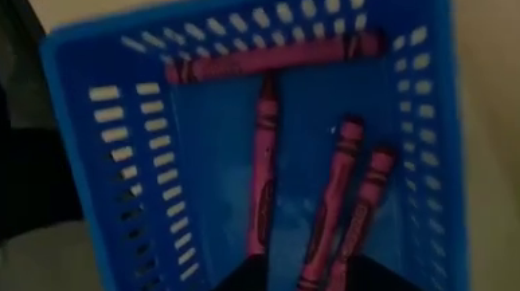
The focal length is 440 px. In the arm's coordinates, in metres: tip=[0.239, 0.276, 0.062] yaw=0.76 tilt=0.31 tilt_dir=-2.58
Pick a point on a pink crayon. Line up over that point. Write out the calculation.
Pink crayon: pixel (382, 160)
Going straight down, the gripper lands at: (347, 191)
Error right in the image: about 0.012 m
Error up in the image: about 0.014 m
Image right, in the arm's axes = (cos(yaw), sin(yaw)) = (cos(0.76), sin(0.76)) = (0.725, 0.689)
Image up, in the arm's axes = (-sin(yaw), cos(yaw)) = (-0.689, 0.725)
Move = error right * image right + error up * image up = 0.012 * (0.725, 0.689) + 0.014 * (-0.689, 0.725) = (-0.001, 0.018) m
Goal = tip + move = (0.239, 0.276) + (-0.001, 0.018) = (0.238, 0.294) m
Distance to move = sqrt((-0.001)^2 + 0.018^2) = 0.018 m
Lined up before the move (within 0.02 m)? 0.018 < 0.02, so yes
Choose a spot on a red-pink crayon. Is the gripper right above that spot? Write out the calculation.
Red-pink crayon: pixel (350, 140)
Going straight down, the gripper lands at: (347, 191)
Error right in the image: about -0.001 m
Error up in the image: about 0.020 m
Image right, in the arm's axes = (cos(yaw), sin(yaw)) = (cos(0.76), sin(0.76)) = (0.725, 0.689)
Image up, in the arm's axes = (-sin(yaw), cos(yaw)) = (-0.689, 0.725)
Move = error right * image right + error up * image up = -0.001 * (0.725, 0.689) + 0.020 * (-0.689, 0.725) = (-0.015, 0.014) m
Goal = tip + move = (0.239, 0.276) + (-0.015, 0.014) = (0.224, 0.290) m
Distance to move = sqrt((-0.015)^2 + 0.014^2) = 0.021 m
Lined up (within 0.02 m)? 0.021 >= 0.02, so no
